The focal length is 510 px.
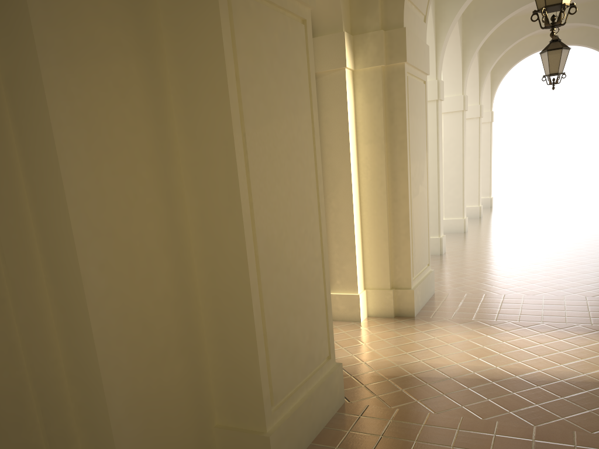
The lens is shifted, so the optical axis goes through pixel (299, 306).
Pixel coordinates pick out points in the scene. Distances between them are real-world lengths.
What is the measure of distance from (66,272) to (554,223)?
16327 mm

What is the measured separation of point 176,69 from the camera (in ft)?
11.0

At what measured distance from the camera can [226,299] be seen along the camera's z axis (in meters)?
3.66

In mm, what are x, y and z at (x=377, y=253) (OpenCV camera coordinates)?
(1164, -793, 7696)

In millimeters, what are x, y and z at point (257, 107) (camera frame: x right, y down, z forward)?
(-289, -1373, 3543)

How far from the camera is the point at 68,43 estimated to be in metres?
2.68

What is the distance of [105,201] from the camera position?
2937 millimetres

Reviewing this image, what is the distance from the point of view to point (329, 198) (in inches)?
294

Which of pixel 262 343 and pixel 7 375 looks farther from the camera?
pixel 262 343

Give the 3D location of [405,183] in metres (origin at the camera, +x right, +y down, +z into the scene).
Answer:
(1.51, -1.76, 7.34)

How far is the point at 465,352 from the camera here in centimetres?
618

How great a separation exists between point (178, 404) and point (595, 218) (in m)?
16.8

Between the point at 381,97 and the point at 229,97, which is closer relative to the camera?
the point at 229,97

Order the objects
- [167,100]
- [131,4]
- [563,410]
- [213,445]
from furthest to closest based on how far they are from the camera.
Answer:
[563,410] → [213,445] → [167,100] → [131,4]

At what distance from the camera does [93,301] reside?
2891mm

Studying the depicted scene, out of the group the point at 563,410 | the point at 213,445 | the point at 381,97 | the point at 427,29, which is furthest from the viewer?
the point at 427,29

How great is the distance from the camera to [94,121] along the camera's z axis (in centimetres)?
285

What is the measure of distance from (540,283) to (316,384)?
20.3 ft

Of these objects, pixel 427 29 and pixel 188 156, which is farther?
pixel 427 29

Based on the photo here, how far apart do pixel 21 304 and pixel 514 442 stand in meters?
3.73

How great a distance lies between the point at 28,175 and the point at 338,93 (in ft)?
17.0

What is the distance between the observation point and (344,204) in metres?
7.39

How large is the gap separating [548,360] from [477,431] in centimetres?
191
